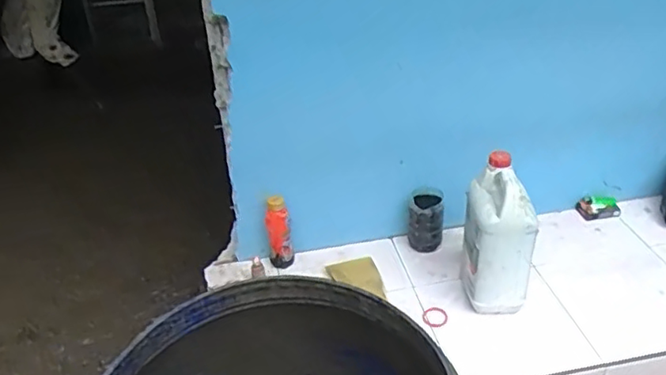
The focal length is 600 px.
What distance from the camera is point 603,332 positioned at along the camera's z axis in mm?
1313

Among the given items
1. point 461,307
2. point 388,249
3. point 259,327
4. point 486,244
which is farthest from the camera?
point 388,249

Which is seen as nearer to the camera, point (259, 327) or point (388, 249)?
point (259, 327)

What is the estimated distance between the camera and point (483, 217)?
4.144 ft

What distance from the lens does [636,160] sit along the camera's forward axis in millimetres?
1731

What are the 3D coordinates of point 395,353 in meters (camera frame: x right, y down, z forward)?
(0.098, 0.260, 0.947)

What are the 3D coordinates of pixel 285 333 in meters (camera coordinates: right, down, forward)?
(-0.075, 0.228, 0.943)

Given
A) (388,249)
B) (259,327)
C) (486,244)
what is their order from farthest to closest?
(388,249) > (486,244) > (259,327)

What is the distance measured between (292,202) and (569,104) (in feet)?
2.642

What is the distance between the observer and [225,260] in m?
1.606

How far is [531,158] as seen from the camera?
168.4 centimetres

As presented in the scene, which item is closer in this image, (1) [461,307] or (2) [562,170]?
(1) [461,307]

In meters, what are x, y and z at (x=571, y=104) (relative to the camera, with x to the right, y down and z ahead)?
(0.649, -0.227, 1.641)

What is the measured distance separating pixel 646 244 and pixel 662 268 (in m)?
0.092

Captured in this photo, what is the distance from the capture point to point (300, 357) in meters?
0.982

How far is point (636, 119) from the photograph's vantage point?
5.452 ft

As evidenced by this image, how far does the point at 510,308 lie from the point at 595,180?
22.66 inches

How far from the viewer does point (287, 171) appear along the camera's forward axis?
161.4cm

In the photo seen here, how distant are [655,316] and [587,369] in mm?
237

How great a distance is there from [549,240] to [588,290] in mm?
196

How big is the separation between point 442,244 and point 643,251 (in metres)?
0.513

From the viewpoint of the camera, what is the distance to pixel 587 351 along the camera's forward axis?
127.3 cm

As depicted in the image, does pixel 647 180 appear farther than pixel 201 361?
Yes
